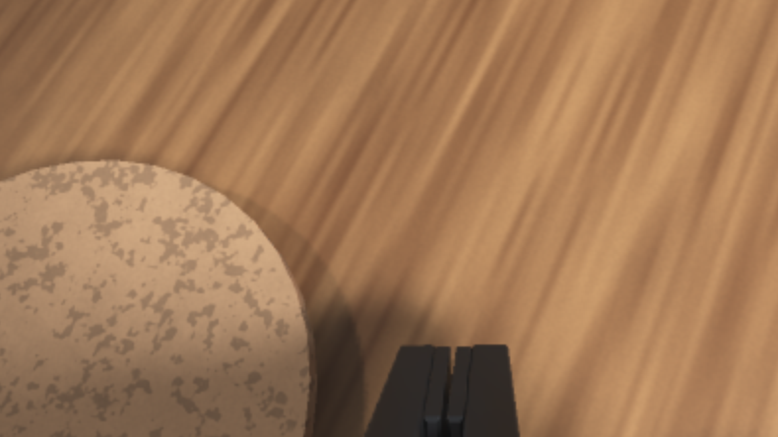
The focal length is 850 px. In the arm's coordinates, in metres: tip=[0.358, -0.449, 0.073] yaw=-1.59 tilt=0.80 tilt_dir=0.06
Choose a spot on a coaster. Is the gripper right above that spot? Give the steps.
Coaster: pixel (69, 404)
Spot straight below the gripper: (465, 420)
Gap right in the image: about -0.064 m
Gap up in the image: about 0.003 m
Image right, in the arm's axes = (cos(yaw), sin(yaw)) = (cos(-1.59), sin(-1.59)) = (-0.019, -1.000)
Image up, in the arm's axes = (-sin(yaw), cos(yaw)) = (1.000, -0.019)
Move = gap right * image right + gap up * image up = -0.064 * (-0.019, -1.000) + 0.003 * (1.000, -0.019) = (0.004, 0.064) m
New position = tip + move = (0.358, -0.449) + (0.004, 0.064) = (0.362, -0.385) m
Distance to move = sqrt(0.004^2 + 0.064^2) = 0.064 m
Lined up (within 0.02 m)? 0.064 >= 0.02, so no
